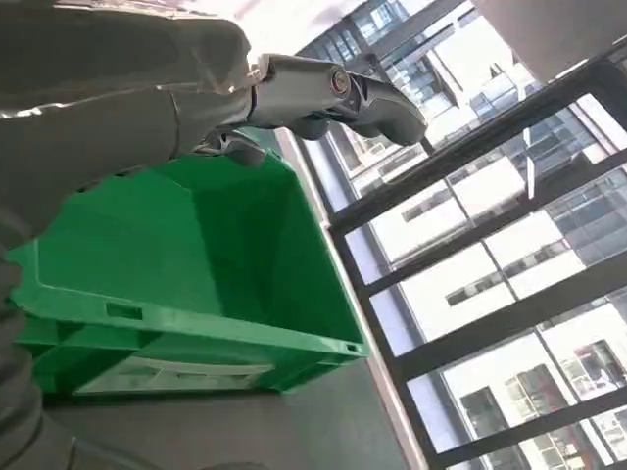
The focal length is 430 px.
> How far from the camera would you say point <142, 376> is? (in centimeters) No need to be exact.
29cm.
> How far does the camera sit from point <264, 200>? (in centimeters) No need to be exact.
58cm.
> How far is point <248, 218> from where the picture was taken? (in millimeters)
579mm.
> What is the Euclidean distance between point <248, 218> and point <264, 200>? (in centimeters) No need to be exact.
3cm.
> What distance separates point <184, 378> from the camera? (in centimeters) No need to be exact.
33cm.
